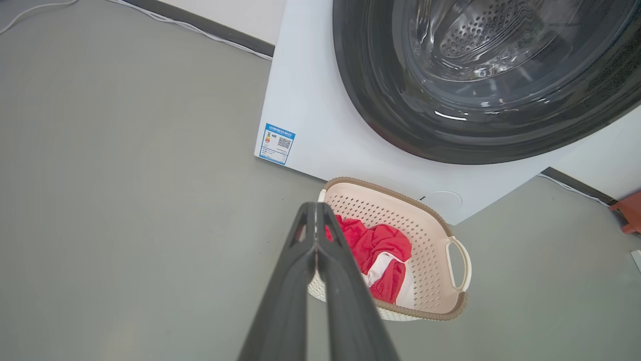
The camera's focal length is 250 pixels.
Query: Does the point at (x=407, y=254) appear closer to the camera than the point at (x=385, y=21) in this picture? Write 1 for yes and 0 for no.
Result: 0
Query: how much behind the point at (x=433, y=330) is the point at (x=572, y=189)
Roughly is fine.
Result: ~55 centimetres
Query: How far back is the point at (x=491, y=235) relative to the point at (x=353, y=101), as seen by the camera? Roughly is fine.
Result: ~31 centimetres
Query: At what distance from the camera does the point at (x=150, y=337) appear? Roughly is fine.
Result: ~37 centimetres
